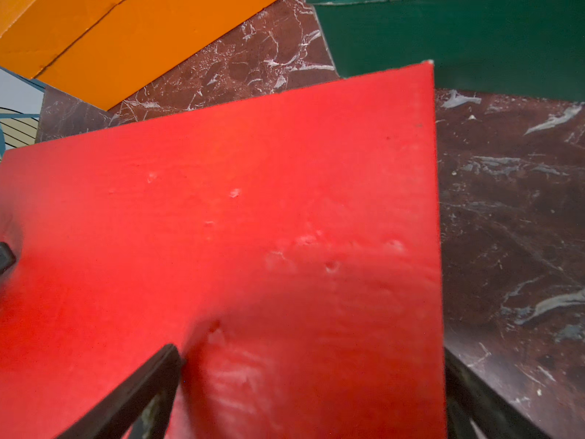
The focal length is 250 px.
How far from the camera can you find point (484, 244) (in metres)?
0.172

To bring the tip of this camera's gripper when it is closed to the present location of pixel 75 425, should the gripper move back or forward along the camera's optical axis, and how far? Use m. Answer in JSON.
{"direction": "back", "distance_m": 0.033}

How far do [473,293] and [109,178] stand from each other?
9.92 inches

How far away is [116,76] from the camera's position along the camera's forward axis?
0.320m

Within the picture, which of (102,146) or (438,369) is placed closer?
(438,369)

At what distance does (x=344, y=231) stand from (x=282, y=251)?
24 millimetres

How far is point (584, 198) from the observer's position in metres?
0.153

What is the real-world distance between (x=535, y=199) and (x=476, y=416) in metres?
0.162

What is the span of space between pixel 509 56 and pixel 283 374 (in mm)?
211

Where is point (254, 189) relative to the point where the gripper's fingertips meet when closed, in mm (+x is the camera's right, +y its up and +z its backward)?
(-19, 61, -6)

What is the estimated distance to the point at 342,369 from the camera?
2.92 inches

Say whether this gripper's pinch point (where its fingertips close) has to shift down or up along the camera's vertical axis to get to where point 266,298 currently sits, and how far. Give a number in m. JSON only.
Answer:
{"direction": "up", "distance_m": 0.023}

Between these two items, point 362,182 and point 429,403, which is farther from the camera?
point 362,182

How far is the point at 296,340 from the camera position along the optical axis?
8.1 centimetres

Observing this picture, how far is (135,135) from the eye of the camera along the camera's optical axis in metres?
0.148

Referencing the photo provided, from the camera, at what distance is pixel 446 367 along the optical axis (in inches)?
3.16

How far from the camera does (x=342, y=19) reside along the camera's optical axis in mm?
163

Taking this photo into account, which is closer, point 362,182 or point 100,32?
point 362,182

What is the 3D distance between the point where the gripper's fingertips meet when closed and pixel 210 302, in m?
0.041

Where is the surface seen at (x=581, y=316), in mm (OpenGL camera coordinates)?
(181, -56, -148)

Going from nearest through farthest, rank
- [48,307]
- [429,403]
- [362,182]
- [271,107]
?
[429,403], [362,182], [271,107], [48,307]

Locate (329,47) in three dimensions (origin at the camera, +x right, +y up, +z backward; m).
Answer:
(0.030, 0.126, -0.190)

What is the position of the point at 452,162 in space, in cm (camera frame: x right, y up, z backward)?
(12.4, 4.1, -18.5)

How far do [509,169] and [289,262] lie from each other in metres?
0.183

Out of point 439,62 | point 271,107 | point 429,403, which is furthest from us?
point 439,62

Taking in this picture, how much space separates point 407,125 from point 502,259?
145 mm

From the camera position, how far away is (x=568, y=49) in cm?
13.2
